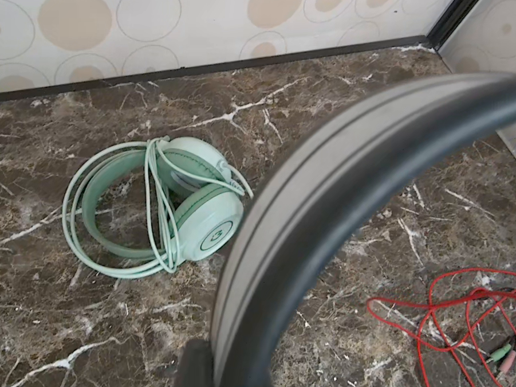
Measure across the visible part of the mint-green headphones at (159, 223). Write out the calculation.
Real size: about 15.3 cm
Edges: (146, 142), (167, 271)
Size in pixels = sqrt((167 - 146)^2 + (271 - 142)^2) = 131 px
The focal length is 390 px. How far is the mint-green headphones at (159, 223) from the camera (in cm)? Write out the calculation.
Distance from the camera = focal length * real size / size in pixels = 390 * 15.3 / 131 = 45.5 cm
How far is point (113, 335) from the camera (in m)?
0.458
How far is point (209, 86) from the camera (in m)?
0.676
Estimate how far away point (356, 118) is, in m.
0.079
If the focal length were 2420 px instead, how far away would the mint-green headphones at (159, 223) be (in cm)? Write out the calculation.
Distance from the camera = focal length * real size / size in pixels = 2420 * 15.3 / 131 = 282.6 cm
